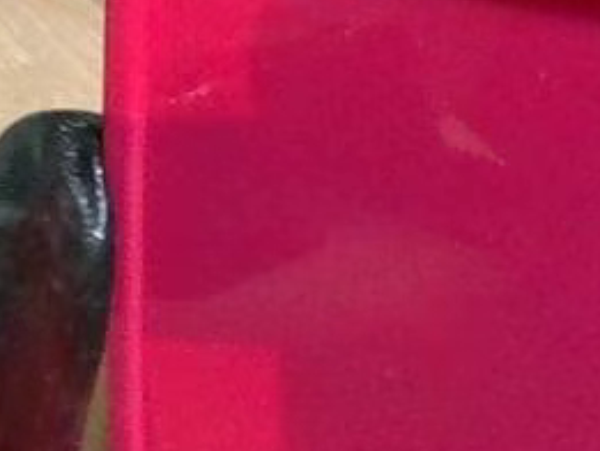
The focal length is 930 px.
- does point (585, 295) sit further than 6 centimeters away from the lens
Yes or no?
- Yes
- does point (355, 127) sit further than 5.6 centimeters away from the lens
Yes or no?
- Yes
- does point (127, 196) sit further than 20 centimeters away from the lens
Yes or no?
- No
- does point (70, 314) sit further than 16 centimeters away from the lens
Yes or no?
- No
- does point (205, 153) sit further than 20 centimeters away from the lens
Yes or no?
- No
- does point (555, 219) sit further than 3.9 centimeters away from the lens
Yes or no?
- Yes
